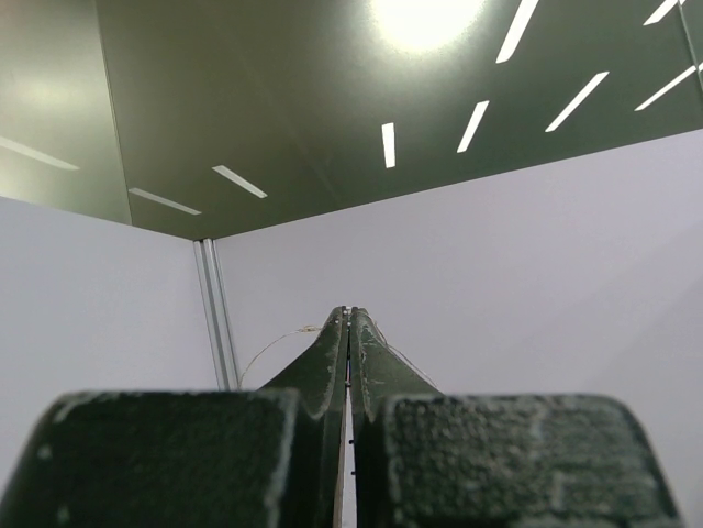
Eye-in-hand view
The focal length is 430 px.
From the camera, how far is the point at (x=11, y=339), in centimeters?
Around 39.2 centimeters.
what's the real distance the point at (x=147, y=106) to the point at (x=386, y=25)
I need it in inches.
The distance is about 34.1 inches.
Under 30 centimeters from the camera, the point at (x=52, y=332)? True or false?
false
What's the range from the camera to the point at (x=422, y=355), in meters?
Somewhere near 0.720 meters.
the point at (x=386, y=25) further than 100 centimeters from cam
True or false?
true
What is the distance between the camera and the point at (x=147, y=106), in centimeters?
About 146.1 centimeters.
